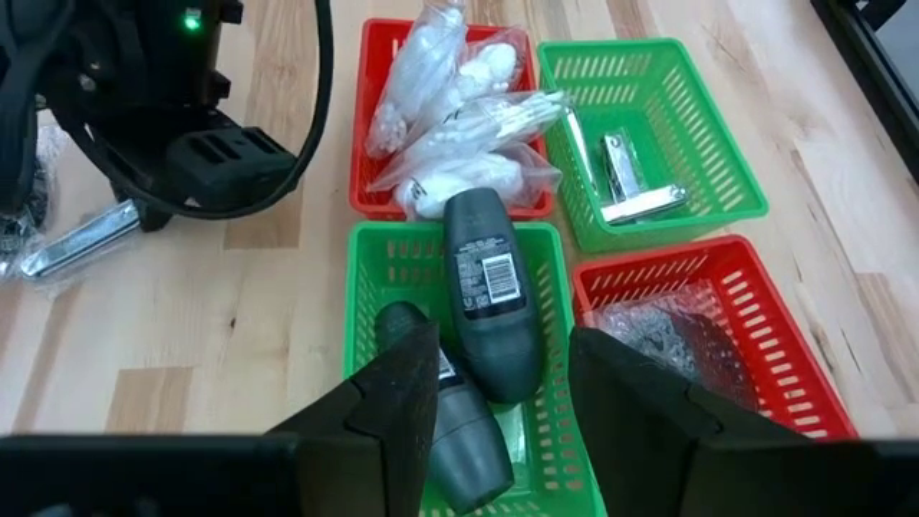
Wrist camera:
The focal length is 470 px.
My fingers vs the red basket located at [384, 30]: how far apart, left to right (inches)?
left by 2.4 in
I need the approach-axis distance from the fingertips to the red basket located at [384, 30]. (Unit: inches)
10.1 in
I need to line up with the green basket located at [629, 81]. How far sideways (inches)?
right by 4.8 in
fingertips to the green basket located at [629, 81], forward component along the tool axis only (inches)?
11.5 in
I want to point straight at the red basket located at [384, 30]. In my camera view, up or down?
up
For the gripper to line up with the green basket located at [629, 81], what vertical move in the gripper's own frame is needed (inches)?
up by 2.4 in
